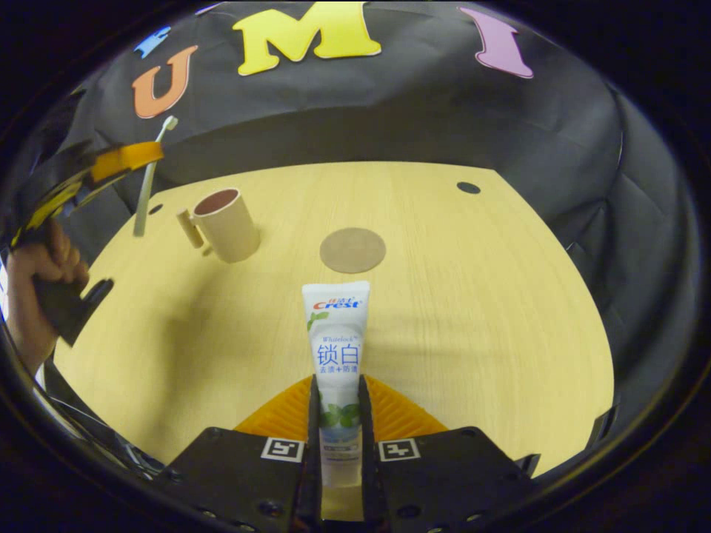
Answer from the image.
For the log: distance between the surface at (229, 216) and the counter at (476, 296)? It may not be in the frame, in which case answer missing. 315 mm
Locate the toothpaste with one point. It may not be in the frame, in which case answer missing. (335, 348)
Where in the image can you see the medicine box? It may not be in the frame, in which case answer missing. missing
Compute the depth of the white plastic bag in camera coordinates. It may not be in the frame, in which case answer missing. missing
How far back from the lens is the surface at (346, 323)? 140 mm
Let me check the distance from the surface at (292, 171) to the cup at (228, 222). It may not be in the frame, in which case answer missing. 314 mm
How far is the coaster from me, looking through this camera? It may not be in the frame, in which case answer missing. 309 mm
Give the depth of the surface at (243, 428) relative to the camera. 70 mm
